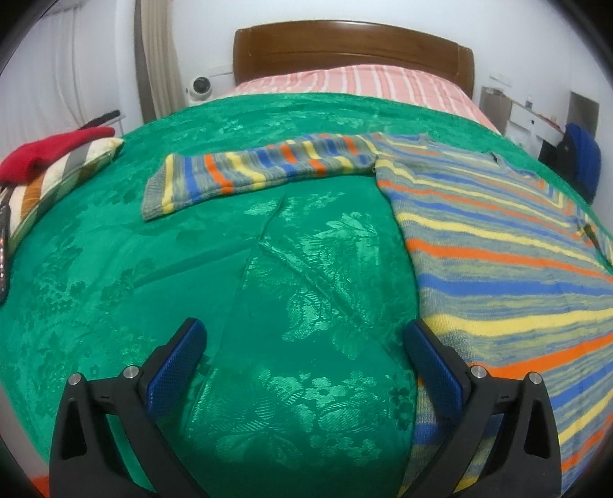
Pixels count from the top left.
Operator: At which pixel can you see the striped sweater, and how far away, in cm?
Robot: (498,249), 13 centimetres
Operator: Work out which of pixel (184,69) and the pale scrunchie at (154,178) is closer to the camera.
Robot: pale scrunchie not found
